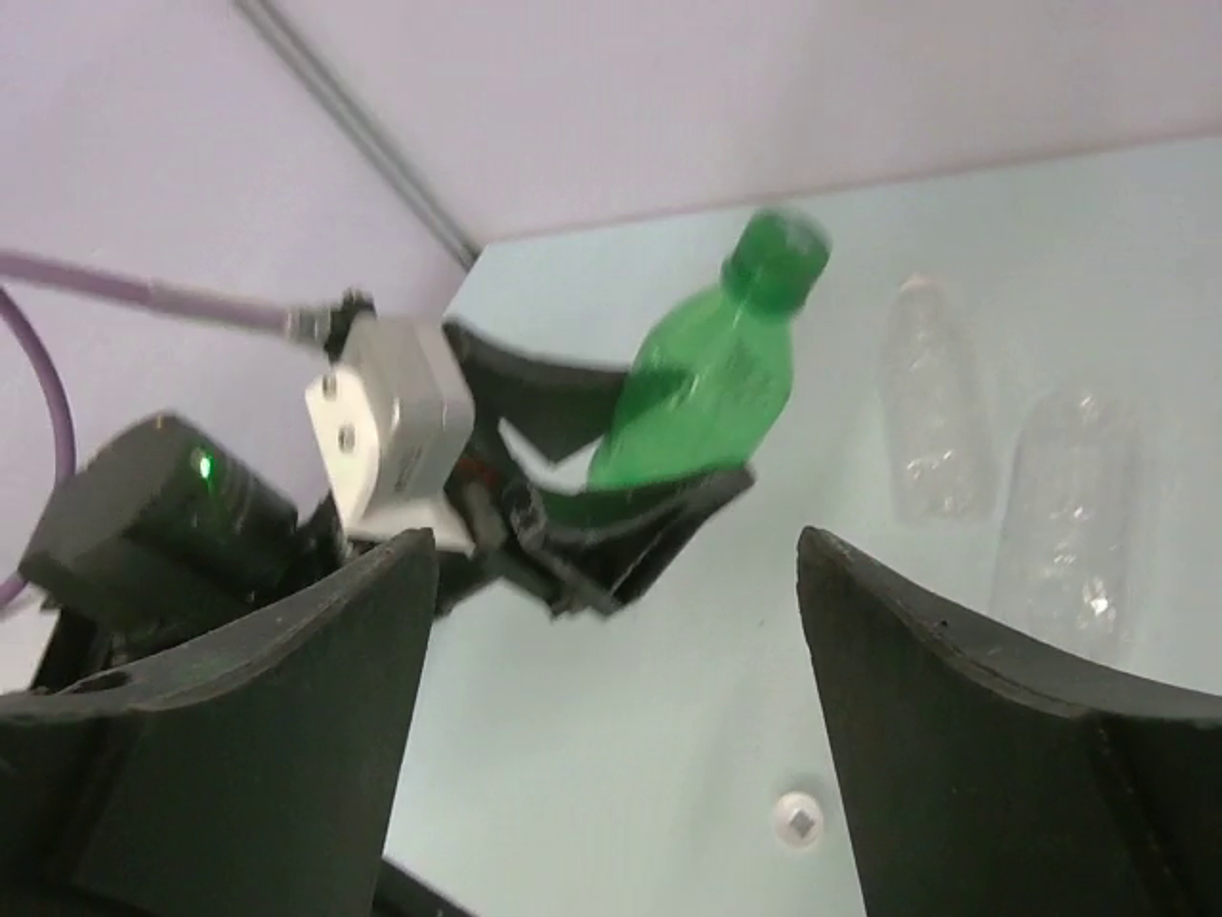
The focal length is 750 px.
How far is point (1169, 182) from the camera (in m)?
0.55
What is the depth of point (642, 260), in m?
0.84
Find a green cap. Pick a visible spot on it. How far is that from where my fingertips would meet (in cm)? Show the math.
Where the fingertips would meet: pixel (613, 547), depth: about 14.9 cm
Green cap: pixel (783, 253), depth: about 24.2 cm
Forward = object depth - fingertip depth = 24.2 - 14.9 = 9.3 cm
Right of the fingertips: about 5.5 cm
Down from the fingertips: about -8.5 cm
Straight-line distance = sqrt(forward^2 + right^2 + down^2) = sqrt(9.3^2 + 5.5^2 + (-8.5)^2) = 13.7 cm
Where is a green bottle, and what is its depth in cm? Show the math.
Pixel: (711, 381)
Edges: (669, 478), (782, 213)
Size in pixels = sqrt((782 - 669)^2 + (478 - 213)^2) = 288 px
Physical size: about 10.4 cm
Distance = focal length * physical size / size in pixels = 750 * 10.4 / 288 = 27.1 cm
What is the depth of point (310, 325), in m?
0.21
